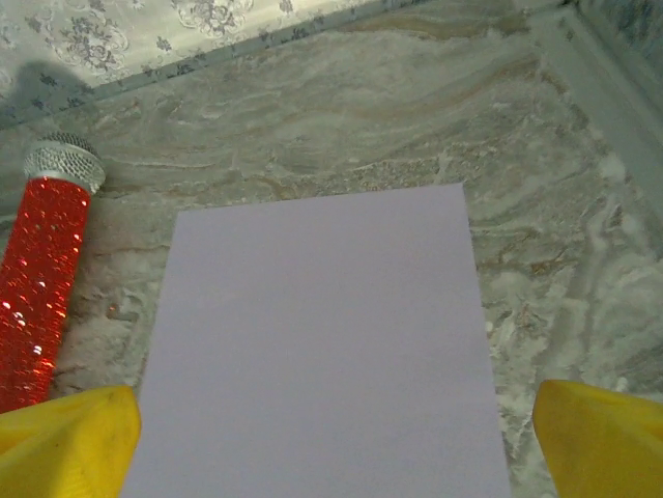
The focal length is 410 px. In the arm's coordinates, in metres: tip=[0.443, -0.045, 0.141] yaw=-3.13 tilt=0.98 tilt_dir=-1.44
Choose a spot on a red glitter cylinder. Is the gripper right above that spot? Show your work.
Red glitter cylinder: pixel (41, 285)
Going straight down, the gripper lands at: (382, 444)
Offset right in the image ≈ -0.196 m
Offset up in the image ≈ 0.089 m
Image right, in the arm's axes = (cos(yaw), sin(yaw)) = (cos(-3.13), sin(-3.13)) = (-1.000, -0.012)
Image up, in the arm's axes = (-sin(yaw), cos(yaw)) = (0.012, -1.000)
Move = offset right * image right + offset up * image up = -0.196 * (-1.000, -0.012) + 0.089 * (0.012, -1.000) = (0.197, -0.087) m
New position = tip + move = (0.443, -0.045) + (0.197, -0.087) = (0.640, -0.132) m
Length of the move = sqrt(0.197^2 + (-0.087)^2) = 0.215 m
Lined up (within 0.02 m)? 0.215 >= 0.02, so no
